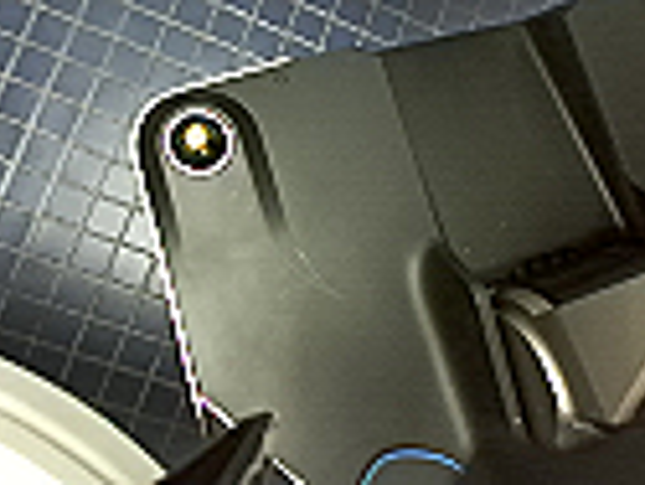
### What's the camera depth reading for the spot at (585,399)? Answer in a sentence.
The estimated depth of the spot at (585,399) from the camera is 27.1 cm.

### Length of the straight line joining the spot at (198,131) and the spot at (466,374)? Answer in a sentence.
In the real scene, the spot at (198,131) and the spot at (466,374) are separated by 28.0 cm, point to point.

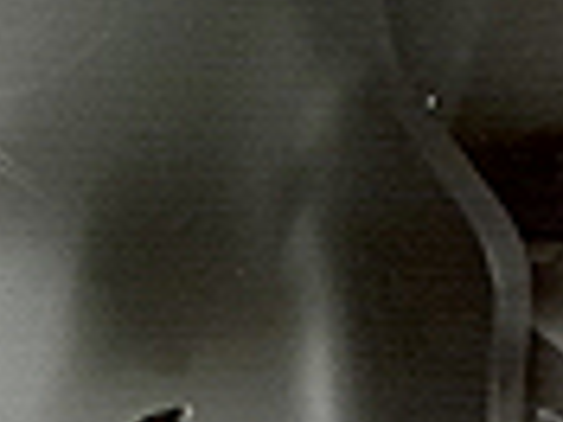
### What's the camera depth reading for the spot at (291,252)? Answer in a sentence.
The estimated depth of the spot at (291,252) from the camera is 15.4 cm.

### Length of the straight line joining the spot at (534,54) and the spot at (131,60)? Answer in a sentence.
In the real scene, the spot at (534,54) and the spot at (131,60) are separated by 15.4 cm, point to point.

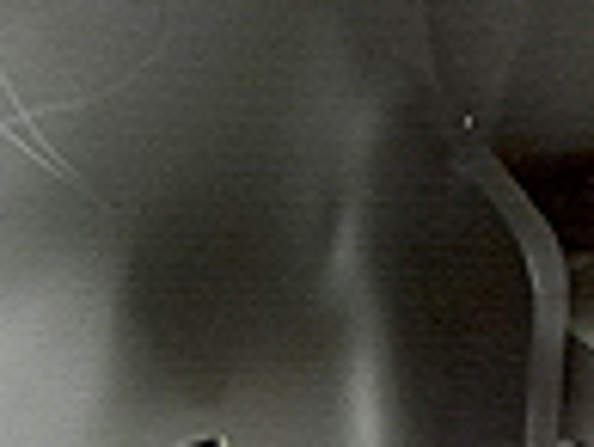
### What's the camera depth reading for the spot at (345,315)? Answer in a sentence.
The estimated depth of the spot at (345,315) from the camera is 15.6 cm.

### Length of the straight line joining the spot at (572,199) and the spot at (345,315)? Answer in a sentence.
In the real scene, the spot at (572,199) and the spot at (345,315) are separated by 12.2 cm, point to point.

